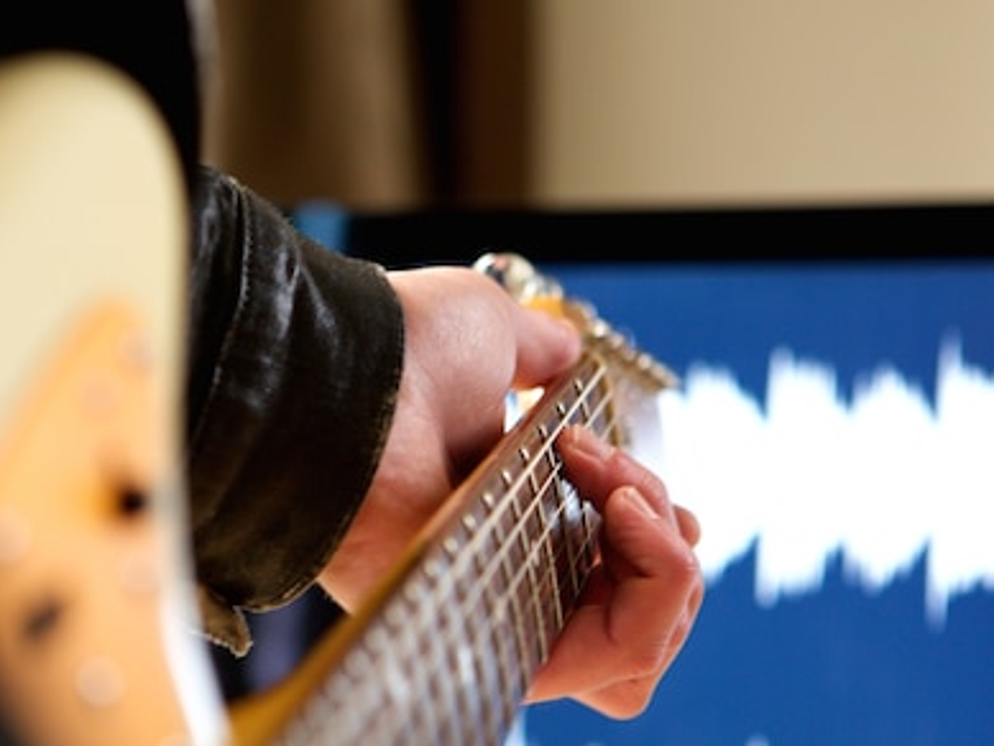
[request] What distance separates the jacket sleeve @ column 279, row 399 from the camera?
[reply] Roughly 129.3 cm from the viewpoint.
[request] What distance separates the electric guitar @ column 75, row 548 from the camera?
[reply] Roughly 84.8 cm from the viewpoint.
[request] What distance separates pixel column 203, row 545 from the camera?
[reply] Roughly 132.3 cm from the viewpoint.
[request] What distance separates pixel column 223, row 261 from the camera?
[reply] Roughly 127.1 cm from the viewpoint.
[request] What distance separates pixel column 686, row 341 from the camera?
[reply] Roughly 169.0 cm from the viewpoint.
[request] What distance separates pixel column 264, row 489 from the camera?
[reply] Roughly 130.9 cm from the viewpoint.
